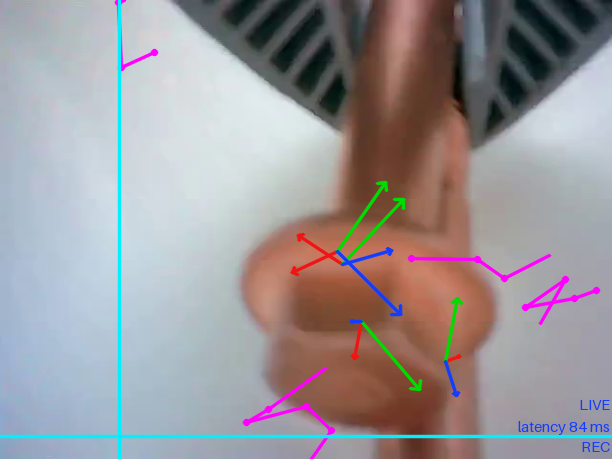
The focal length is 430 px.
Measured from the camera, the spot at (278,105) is 12.0 centimeters away.
